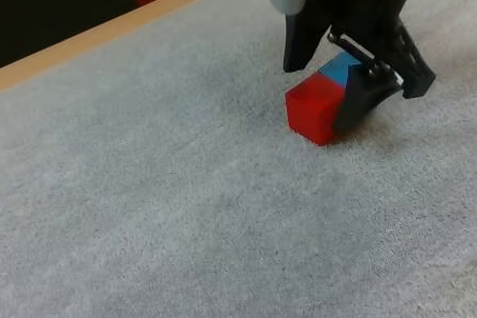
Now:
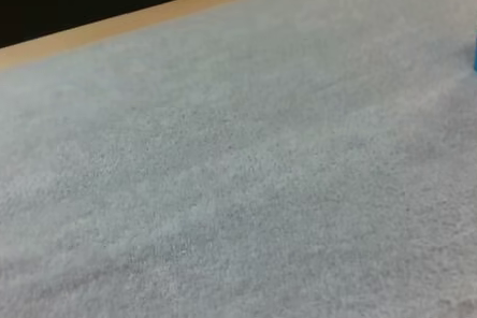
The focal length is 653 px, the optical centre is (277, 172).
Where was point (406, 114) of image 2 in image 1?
[266, 165]
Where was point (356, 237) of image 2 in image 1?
[239, 309]
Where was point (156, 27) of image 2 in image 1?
out of view
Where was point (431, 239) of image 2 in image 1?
[309, 296]
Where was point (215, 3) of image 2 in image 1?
[52, 64]
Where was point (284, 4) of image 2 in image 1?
[126, 57]
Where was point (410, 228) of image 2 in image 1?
[289, 288]
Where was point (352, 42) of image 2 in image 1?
[202, 92]
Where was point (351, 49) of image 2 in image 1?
[202, 101]
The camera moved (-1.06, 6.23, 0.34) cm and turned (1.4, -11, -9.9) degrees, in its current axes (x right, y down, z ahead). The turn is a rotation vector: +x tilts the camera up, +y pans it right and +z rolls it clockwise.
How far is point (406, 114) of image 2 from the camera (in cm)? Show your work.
In image 1: (266, 165)
Lens distortion: small
Corrected for the turn = (266, 165) rotated by (-1.4, 11, 9.9) degrees = (392, 190)
Shift in y = 190 − 114 = 76 px
Pixels from centre = 190 − 172 = 18 px
Depth = (focal length × move down − pixels from centre × move ahead) / shift = (653 × 6.23 − 18 × 0.34) / 76 = (4068.19 − 6.12) / 76 = 4062.07 / 76 = 53.4 cm
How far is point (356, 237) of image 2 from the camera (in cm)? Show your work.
In image 1: (239, 309)
Lens distortion: small
Corrected for the turn = (239, 309) rotated by (-1.4, 11, 9.9) degrees = (340, 328)
Shift in y = 328 − 237 = 91 px
Pixels from centre = 328 − 172 = 156 px
Depth = (focal length × move down − pixels from centre × move ahead) / shift = (653 × 6.23 − 156 × 0.34) / 91 = (4068.19 − 53.04) / 91 = 4015.15 / 91 = 44.1 cm
